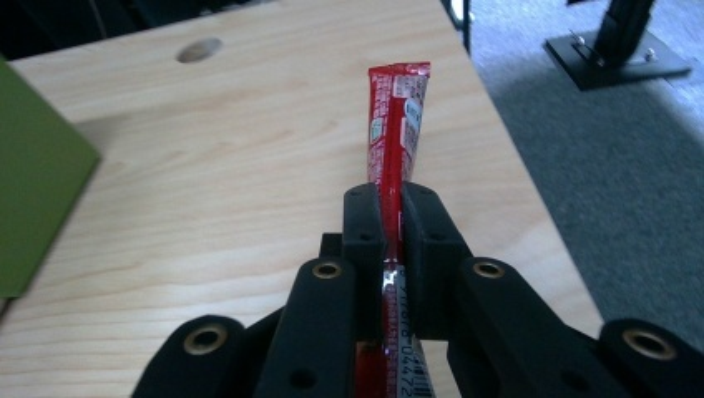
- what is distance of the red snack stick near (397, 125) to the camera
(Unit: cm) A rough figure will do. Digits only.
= 13
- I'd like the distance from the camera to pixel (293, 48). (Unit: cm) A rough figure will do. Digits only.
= 34
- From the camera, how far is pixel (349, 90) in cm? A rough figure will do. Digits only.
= 28
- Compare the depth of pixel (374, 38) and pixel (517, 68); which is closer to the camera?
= pixel (374, 38)
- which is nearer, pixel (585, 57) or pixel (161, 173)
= pixel (161, 173)
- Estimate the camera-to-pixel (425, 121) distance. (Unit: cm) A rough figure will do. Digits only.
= 24
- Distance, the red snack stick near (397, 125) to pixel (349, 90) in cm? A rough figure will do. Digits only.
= 16
